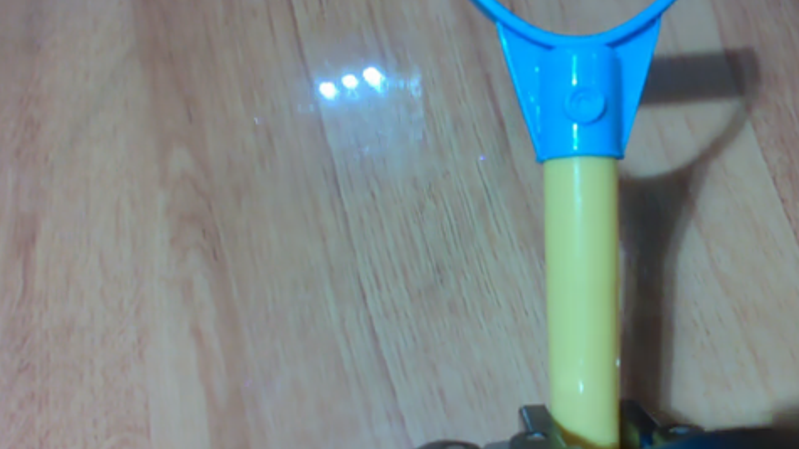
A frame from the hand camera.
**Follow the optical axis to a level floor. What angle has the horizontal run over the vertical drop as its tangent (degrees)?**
26 deg

